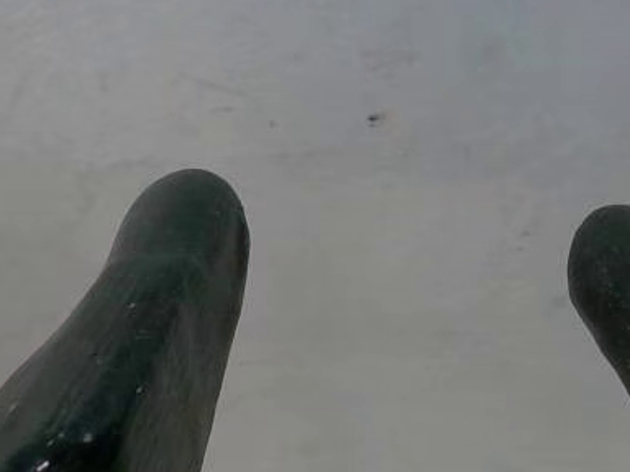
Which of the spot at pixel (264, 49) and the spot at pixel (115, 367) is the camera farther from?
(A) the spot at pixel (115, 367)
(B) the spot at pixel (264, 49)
B
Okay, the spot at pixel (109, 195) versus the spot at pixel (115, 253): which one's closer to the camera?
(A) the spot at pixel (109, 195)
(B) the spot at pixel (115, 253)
B
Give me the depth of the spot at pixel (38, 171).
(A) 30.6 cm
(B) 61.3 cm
B
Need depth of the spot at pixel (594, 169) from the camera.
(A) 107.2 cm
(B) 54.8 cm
B
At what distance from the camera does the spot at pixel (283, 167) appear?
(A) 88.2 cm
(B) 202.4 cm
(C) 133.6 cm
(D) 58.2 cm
D
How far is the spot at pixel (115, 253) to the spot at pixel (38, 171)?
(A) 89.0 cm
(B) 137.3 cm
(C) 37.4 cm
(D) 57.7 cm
D
